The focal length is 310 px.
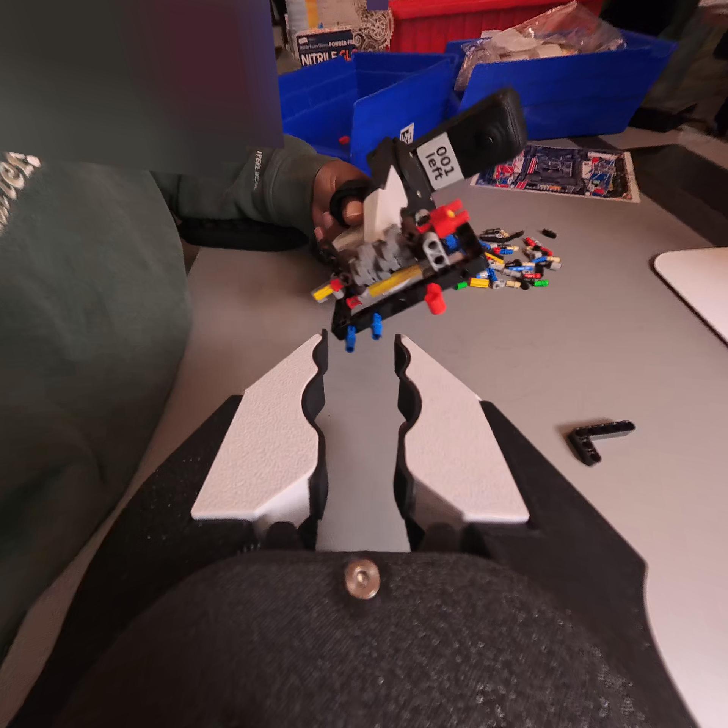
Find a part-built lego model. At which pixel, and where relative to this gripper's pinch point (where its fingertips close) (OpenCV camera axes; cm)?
[397,268], offset (1.8, -3.6, 0.8)

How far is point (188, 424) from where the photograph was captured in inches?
8.92

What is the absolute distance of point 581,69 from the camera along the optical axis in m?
0.434

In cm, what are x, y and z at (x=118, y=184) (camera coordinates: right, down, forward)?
(-19.0, -13.9, 23.6)

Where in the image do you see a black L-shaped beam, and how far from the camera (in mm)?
(585, 444), 193 mm

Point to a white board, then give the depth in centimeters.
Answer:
(697, 283), 27.5 centimeters

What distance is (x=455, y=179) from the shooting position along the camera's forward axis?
0.269 m

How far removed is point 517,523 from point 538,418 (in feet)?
0.575

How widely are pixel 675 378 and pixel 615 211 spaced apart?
0.821 feet

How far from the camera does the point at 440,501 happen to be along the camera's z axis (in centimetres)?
6.6

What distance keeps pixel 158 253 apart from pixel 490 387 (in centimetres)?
29.4

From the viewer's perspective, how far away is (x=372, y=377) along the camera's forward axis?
0.242m

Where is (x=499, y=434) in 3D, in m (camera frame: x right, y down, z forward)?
(0.036, 0.019, 0.081)

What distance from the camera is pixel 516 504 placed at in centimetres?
6.4

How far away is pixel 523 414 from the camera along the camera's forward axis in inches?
8.43

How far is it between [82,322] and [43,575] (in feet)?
0.472

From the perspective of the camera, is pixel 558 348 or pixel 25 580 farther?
pixel 558 348

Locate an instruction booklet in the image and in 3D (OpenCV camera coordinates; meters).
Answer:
(559, 173), at (0.277, -0.270, 0.433)

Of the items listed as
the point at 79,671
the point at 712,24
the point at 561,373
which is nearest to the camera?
the point at 79,671

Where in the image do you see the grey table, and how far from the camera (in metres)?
(512,374), 0.234 metres

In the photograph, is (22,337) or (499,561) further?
(22,337)

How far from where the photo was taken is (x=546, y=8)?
57.5 cm
